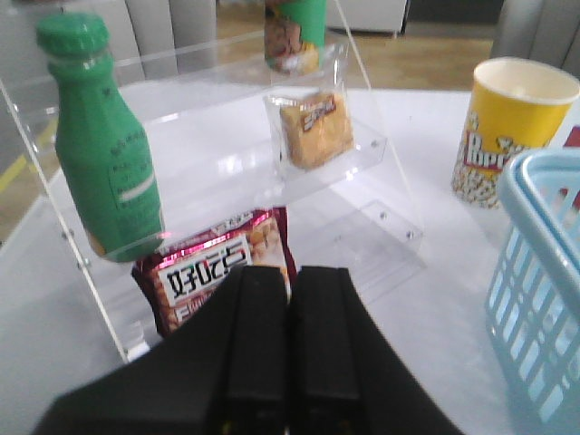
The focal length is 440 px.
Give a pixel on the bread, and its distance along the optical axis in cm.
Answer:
[316,130], 47.3 cm

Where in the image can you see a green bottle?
(105, 154)

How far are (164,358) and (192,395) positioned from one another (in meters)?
0.011

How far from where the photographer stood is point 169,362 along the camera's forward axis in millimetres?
75

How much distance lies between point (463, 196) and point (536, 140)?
12.5 centimetres

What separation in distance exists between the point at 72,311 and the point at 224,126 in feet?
1.345

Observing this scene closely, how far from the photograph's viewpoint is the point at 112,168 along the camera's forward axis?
32.7 cm

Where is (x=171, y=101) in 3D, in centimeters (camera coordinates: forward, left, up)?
(41.4, 11.0, 8.9)

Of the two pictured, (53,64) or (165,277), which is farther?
(165,277)

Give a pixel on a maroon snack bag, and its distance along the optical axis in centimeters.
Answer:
[217,266], 38.1 centimeters

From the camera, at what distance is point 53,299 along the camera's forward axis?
484mm

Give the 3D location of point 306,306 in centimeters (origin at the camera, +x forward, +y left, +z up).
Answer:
(9.4, -0.3, -2.3)

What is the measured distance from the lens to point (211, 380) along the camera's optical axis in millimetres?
71

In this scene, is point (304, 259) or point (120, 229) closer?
point (120, 229)

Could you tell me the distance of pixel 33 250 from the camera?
53.9 centimetres

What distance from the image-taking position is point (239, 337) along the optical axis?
0.276ft

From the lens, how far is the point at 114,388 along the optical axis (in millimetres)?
68

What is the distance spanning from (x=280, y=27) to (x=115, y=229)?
0.862 feet

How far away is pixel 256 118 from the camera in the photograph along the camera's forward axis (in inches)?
31.70

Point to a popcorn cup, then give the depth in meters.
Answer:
[508, 128], 0.525 meters

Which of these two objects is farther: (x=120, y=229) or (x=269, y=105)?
(x=269, y=105)
